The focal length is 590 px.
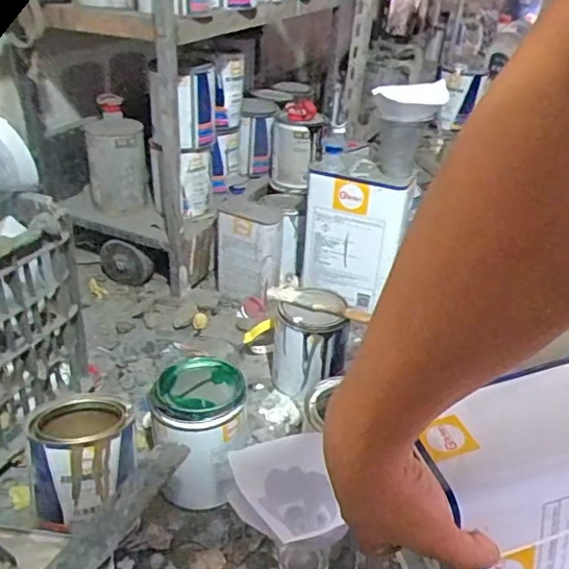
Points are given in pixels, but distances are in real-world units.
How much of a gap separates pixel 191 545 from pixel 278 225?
0.507m

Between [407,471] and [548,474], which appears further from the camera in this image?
[548,474]

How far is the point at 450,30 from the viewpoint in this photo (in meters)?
2.374

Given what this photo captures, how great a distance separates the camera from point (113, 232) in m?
1.029

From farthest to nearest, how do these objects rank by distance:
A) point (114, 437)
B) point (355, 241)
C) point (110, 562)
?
point (355, 241) → point (114, 437) → point (110, 562)

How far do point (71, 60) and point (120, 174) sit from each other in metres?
0.272

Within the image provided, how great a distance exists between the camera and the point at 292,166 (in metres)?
1.150

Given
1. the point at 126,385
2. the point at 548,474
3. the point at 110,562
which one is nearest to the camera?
the point at 548,474

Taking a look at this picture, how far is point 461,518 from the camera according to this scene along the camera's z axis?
1.142 feet

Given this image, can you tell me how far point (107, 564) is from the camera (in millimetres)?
444

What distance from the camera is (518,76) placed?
0.221m

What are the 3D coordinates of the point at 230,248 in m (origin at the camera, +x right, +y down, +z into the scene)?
(-0.093, -0.063, 1.022)

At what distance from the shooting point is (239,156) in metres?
1.184

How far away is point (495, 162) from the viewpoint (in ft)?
0.747

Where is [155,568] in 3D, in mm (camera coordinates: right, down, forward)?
(-133, 294, 608)

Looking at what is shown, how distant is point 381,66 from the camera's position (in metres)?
1.863

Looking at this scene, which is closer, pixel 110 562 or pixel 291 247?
pixel 110 562

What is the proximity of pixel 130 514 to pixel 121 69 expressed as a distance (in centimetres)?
89.9

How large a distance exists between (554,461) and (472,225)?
0.680 ft

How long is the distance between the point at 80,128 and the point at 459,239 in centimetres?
94.5

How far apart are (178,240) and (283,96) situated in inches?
21.03

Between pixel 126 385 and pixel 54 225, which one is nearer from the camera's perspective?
pixel 54 225

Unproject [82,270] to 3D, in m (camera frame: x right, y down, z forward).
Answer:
(-0.387, -0.027, 1.125)
